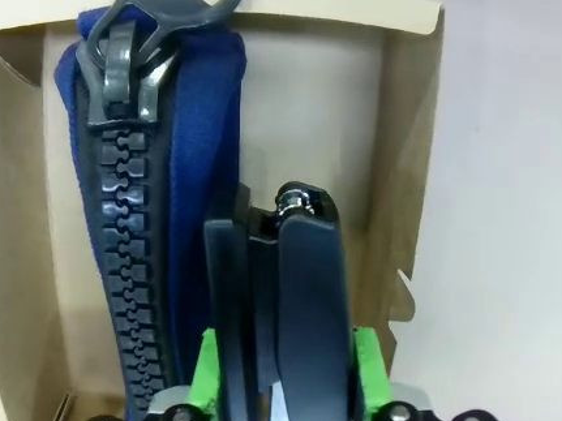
Give the depth of the long cardboard box at <408, 153> relative to the camera. Answer in metres. Tell me briefly.
The long cardboard box at <408, 153> sits about 0.189 m away.
Give the depth of the black stapler at <295, 282> relative to the camera. Answer in metres. Tell me briefly.
The black stapler at <295, 282> sits about 0.113 m away.
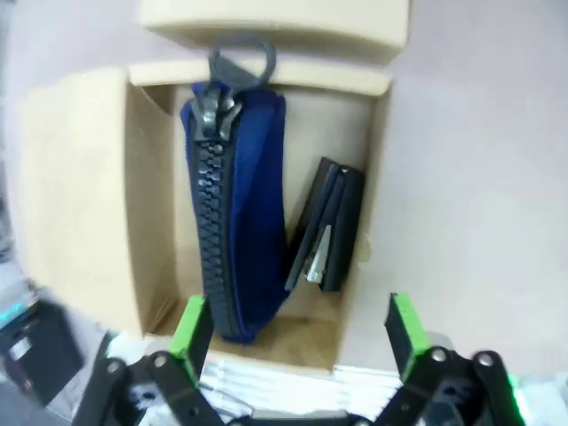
Give the depth of the smaller box at <274, 22> relative to the camera. Answer in metres. Tell me briefly.
The smaller box at <274, 22> sits about 0.174 m away.
Give the depth of the navy pencil case at <240, 230> relative to the camera. Answer in metres. Tell me briefly.
The navy pencil case at <240, 230> sits about 0.216 m away.
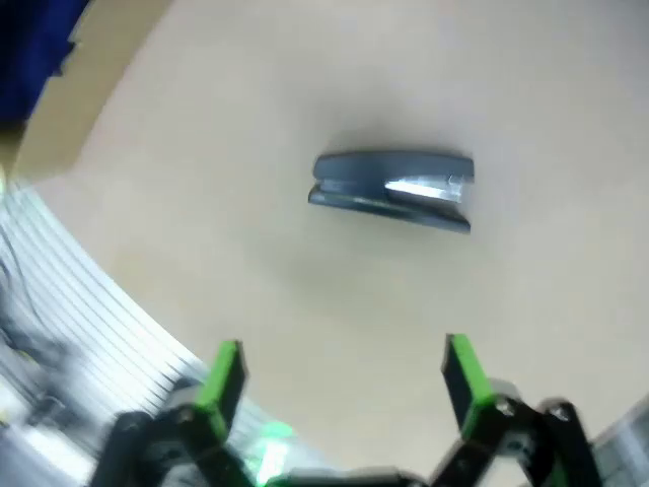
Give the depth of the spot at pixel <117, 469> relative to the camera. Answer in metres. Tell me briefly.
The spot at pixel <117, 469> sits about 0.070 m away.
Give the depth of the spot at pixel <364, 445> relative to the camera. Answer in metres. Tell me briefly.
The spot at pixel <364, 445> sits about 0.377 m away.
